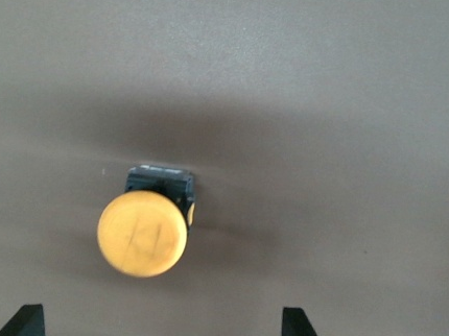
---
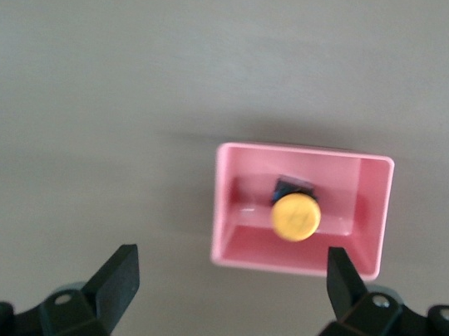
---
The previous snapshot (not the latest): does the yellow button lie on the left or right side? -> Left.
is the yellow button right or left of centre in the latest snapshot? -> Right.
